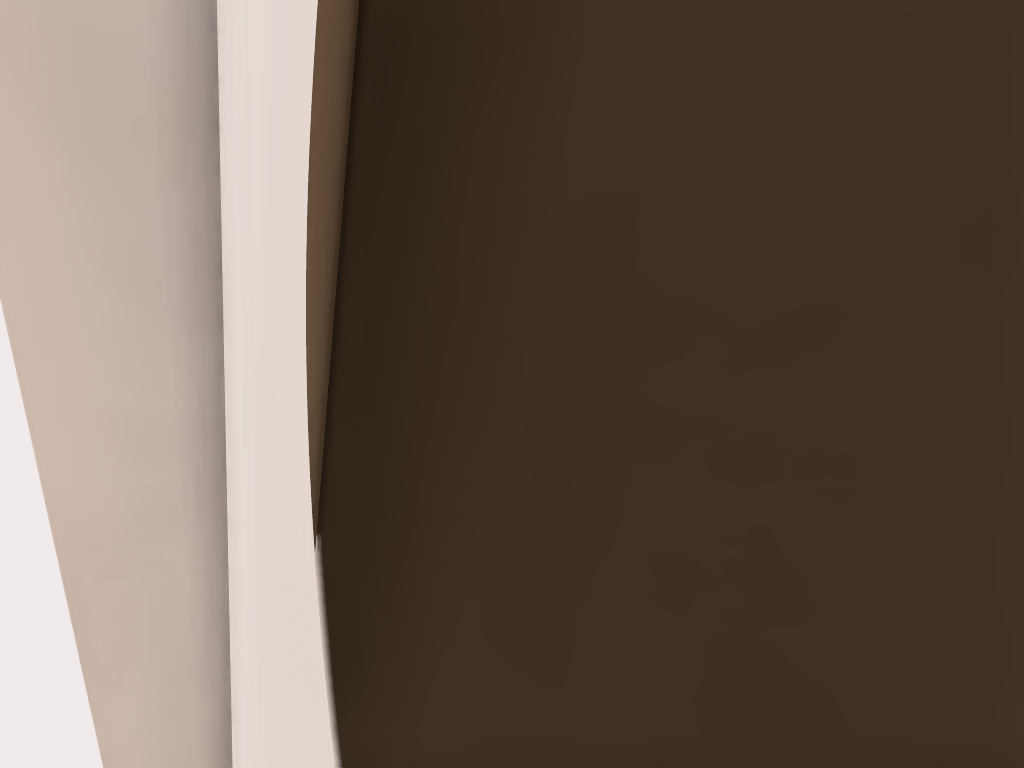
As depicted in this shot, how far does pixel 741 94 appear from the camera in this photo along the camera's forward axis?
10.9 cm

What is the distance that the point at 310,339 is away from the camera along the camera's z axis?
19.81 inches

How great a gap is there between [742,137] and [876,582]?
0.317 ft

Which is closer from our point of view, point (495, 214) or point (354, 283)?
point (495, 214)

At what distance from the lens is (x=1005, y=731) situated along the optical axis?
0.243 feet

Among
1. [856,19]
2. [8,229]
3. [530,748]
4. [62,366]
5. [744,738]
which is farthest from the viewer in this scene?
[62,366]

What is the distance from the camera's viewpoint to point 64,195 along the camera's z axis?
36.3 cm

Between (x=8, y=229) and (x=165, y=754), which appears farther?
(x=165, y=754)

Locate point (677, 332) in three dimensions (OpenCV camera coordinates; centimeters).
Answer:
(4.4, -1.4, 12.6)

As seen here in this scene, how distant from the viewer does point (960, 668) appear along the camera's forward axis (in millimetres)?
78

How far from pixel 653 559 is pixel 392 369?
243 millimetres

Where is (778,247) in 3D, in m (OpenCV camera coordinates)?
(0.057, -0.029, 0.103)

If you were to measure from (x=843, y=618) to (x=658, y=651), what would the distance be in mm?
55

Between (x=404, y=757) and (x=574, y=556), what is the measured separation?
27.6 centimetres

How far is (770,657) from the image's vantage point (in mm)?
106

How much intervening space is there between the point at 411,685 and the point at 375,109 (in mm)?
408

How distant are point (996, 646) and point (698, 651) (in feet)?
0.202

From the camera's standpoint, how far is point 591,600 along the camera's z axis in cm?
15.7

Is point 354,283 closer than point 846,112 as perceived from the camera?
No

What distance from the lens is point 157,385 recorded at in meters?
0.455

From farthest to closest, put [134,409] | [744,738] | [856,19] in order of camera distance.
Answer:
[134,409] > [744,738] > [856,19]

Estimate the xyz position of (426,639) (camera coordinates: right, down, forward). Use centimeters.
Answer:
(-5.2, 15.5, 28.9)

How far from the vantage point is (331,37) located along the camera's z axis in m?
0.394
